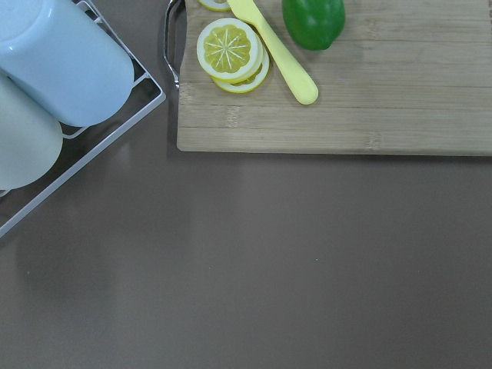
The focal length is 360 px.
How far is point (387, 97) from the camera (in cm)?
34.0
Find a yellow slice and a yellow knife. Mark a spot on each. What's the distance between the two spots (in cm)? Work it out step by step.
Yellow slice: at (229, 48), depth ≈ 33.2 cm
Yellow knife: at (301, 84), depth ≈ 33.3 cm
Gap across the image ≈ 7.5 cm
Depth gap = 33.3 - 33.2 = 0.1 cm
Distance = sqrt(gap across the image^2 + depth gap^2) = sqrt(7.5^2 + 0.1^2) = 7.5 cm
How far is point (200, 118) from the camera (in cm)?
34.2
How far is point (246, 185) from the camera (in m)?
0.350
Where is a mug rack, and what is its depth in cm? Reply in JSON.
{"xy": [84, 142], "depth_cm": 35.5}
